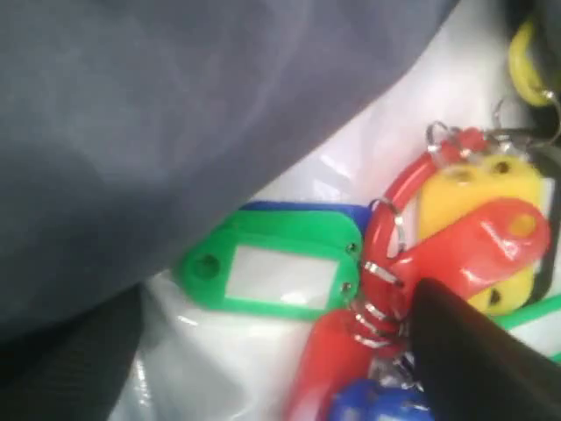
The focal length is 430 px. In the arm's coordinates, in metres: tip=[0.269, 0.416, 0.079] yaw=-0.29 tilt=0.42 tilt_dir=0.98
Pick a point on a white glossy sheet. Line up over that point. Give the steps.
White glossy sheet: pixel (219, 377)
Going straight down, the gripper lands at: (277, 306)
Gap right in the image ≈ -0.015 m
Gap up in the image ≈ -0.012 m
Image right, in the arm's axes = (cos(yaw), sin(yaw)) = (cos(-0.29), sin(-0.29)) = (0.958, -0.286)
Image up, in the arm's axes = (-sin(yaw), cos(yaw)) = (0.286, 0.958)
Move = gap right × image right + gap up × image up = -0.015 × (0.958, -0.286) + (-0.012) × (0.286, 0.958) = (-0.018, -0.007) m
New position = tip + move = (0.269, 0.416) + (-0.018, -0.007) = (0.251, 0.409) m
Distance to move = √((-0.018)² + (-0.007)²) = 0.019 m
Lined up already (within 0.02 m)? 0.019 < 0.02, so yes
